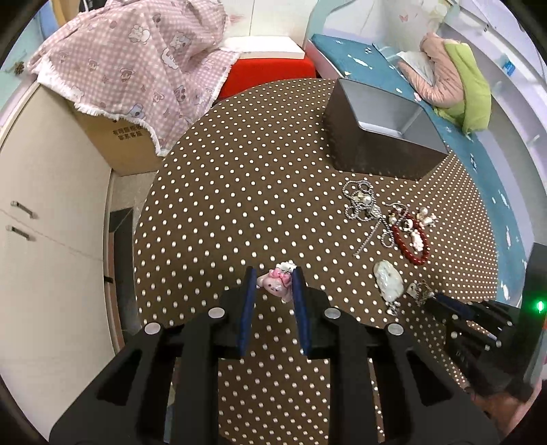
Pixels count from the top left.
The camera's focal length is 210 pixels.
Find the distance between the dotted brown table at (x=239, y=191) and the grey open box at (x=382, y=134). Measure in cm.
~15.0 centimetres
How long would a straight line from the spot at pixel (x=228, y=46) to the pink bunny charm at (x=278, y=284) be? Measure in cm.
~129.2 centimetres
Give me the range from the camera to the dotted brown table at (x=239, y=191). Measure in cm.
~20.2 centimetres
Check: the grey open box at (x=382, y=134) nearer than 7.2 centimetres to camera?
no
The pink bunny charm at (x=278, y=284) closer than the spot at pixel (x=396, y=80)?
yes
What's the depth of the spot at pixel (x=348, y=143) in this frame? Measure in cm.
~18.7 centimetres
